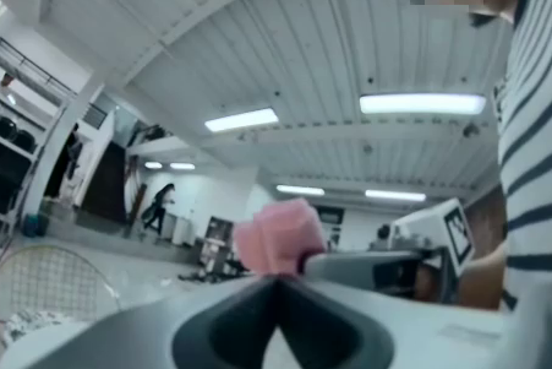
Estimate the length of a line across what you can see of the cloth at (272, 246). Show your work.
Real span ≈ 8.1 cm
Endpoints: (243, 265), (318, 216)
Apparent span = √((318 − 243)² + (265 − 216)²) = 90 px
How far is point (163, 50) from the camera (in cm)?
184.0
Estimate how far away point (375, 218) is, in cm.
442.3
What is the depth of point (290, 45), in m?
1.60
